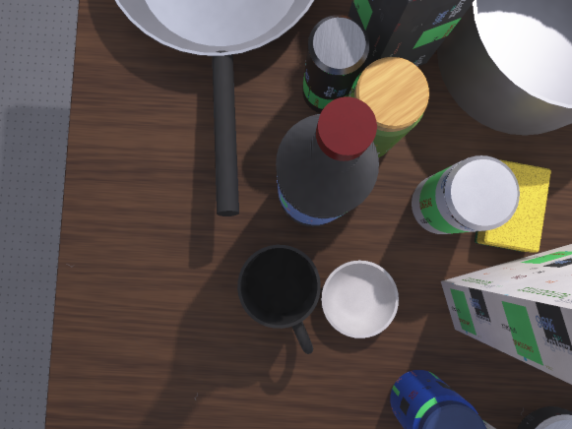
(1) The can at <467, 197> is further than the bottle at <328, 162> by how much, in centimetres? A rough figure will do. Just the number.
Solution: 15
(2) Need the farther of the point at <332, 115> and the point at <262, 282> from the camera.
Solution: point at <262, 282>
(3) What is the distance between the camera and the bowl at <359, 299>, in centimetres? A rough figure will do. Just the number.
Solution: 54
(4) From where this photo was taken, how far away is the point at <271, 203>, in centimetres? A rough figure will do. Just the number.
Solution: 55
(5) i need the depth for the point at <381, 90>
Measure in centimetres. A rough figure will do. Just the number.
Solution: 42
